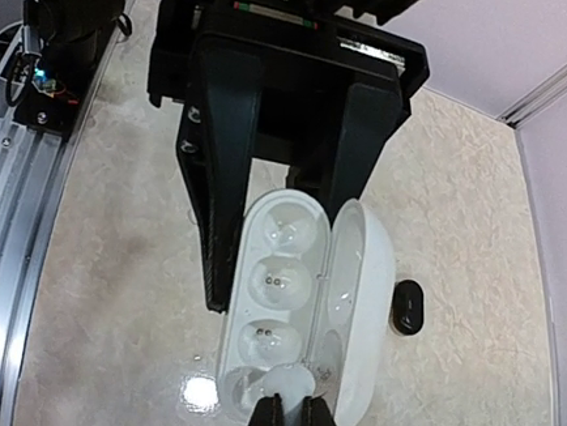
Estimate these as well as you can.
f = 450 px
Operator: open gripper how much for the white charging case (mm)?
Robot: 40 mm
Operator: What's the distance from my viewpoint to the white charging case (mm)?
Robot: 116 mm
